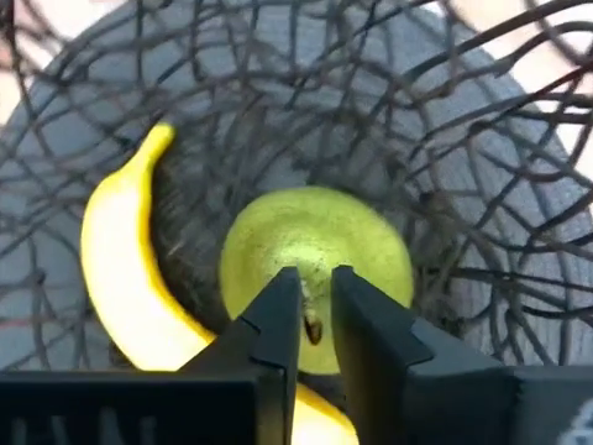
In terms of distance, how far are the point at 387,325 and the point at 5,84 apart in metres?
0.27

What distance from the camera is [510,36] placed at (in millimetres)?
204

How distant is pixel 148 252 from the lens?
0.674 feet

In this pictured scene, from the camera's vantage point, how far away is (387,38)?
0.688 ft

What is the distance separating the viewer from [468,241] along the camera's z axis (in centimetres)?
21.6

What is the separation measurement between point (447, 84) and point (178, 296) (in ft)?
0.61

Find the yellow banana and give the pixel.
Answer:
(124,278)

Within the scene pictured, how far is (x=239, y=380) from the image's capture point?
0.04m

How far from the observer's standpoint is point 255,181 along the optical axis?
8.80 inches

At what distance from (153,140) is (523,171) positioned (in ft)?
0.63

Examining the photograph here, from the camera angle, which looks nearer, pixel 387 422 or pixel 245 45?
pixel 387 422

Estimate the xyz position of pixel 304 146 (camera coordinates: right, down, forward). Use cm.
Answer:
(0.4, -4.1, 21.8)

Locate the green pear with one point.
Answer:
(318, 278)

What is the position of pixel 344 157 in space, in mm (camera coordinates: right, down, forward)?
(25, -35, 217)

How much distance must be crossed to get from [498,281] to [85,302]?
23.9 centimetres

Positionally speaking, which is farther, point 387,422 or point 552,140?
point 552,140

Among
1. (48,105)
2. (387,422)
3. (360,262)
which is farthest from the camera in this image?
(48,105)

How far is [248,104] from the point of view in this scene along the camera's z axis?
0.712ft

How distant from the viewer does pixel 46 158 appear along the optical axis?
236 millimetres
